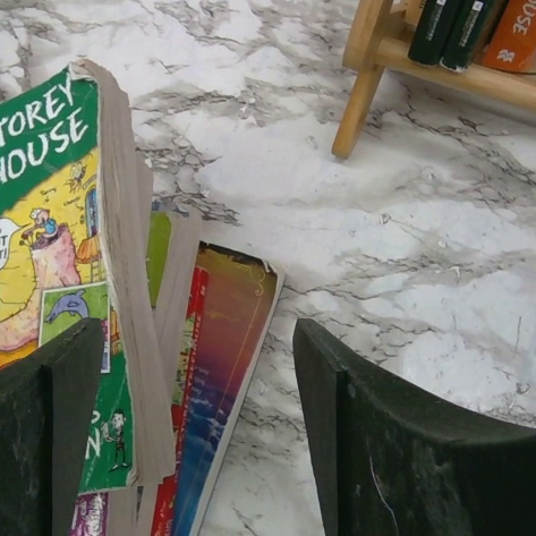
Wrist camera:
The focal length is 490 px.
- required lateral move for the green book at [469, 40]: right
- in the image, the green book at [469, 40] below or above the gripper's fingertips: above
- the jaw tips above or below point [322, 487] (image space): above
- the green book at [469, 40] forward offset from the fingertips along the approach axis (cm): 15.8
